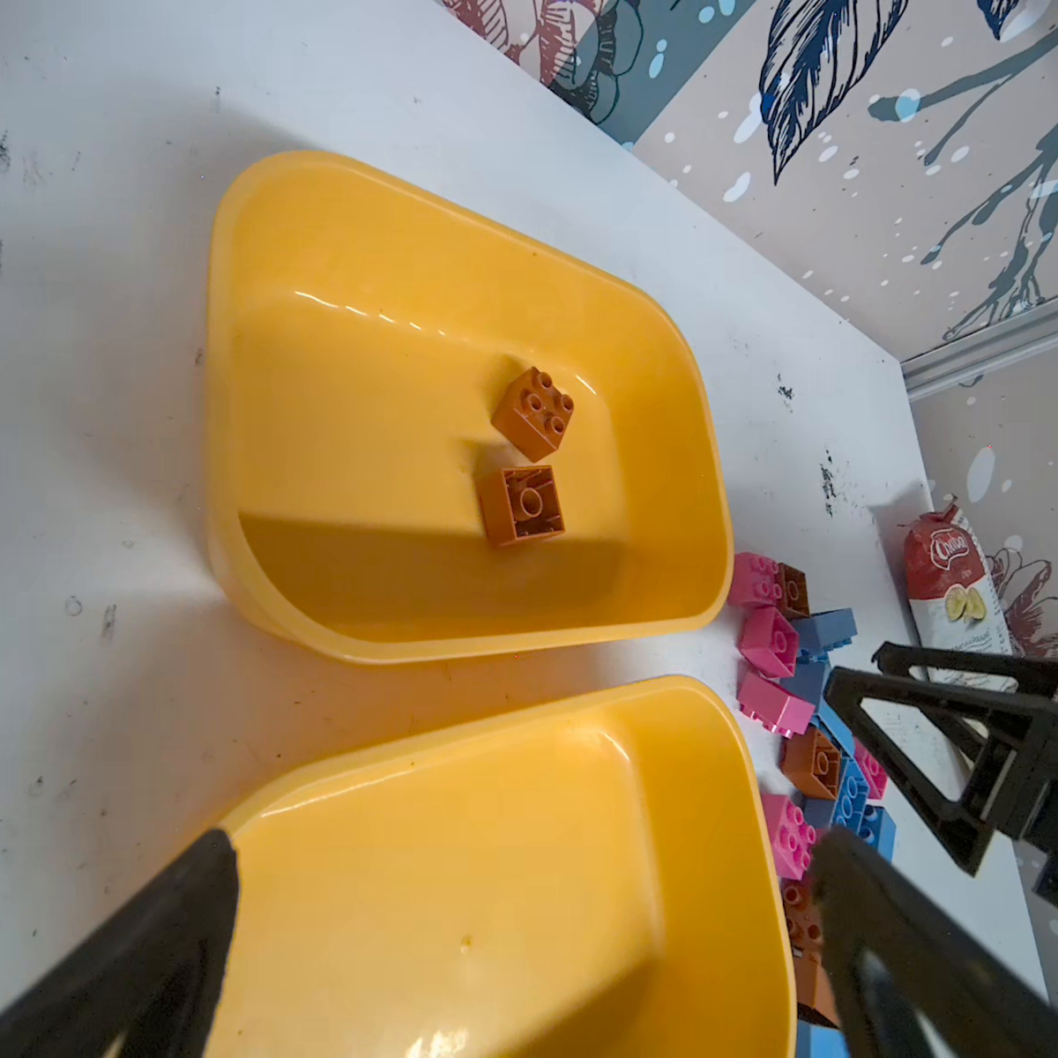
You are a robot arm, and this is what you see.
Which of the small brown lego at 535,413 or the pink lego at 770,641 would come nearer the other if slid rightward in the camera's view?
The small brown lego.
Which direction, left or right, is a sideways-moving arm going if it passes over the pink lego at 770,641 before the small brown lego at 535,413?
Left.
